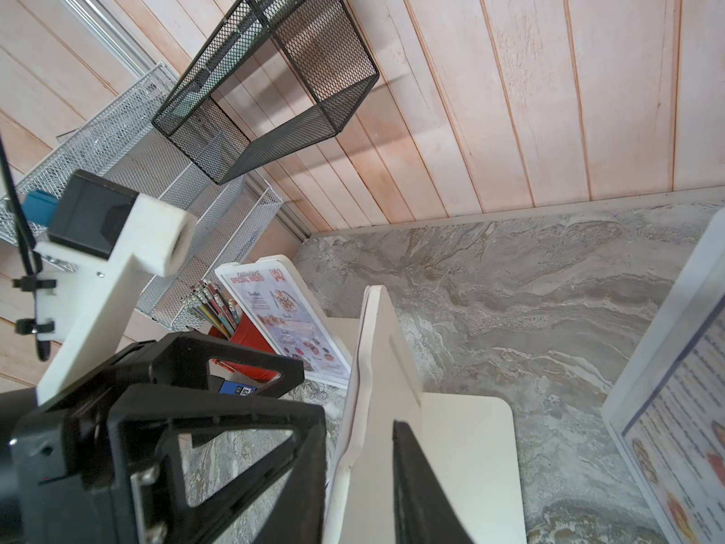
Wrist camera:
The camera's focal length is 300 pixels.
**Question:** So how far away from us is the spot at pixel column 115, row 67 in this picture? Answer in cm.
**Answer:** 57.8 cm

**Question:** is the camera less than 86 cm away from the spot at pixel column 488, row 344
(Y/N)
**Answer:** Y

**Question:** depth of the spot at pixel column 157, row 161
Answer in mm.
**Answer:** 610 mm

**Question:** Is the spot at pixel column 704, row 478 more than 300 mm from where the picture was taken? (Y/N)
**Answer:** N

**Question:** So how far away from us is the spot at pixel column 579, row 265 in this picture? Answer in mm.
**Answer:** 357 mm

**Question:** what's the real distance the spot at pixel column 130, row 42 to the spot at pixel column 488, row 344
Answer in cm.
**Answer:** 79.3 cm

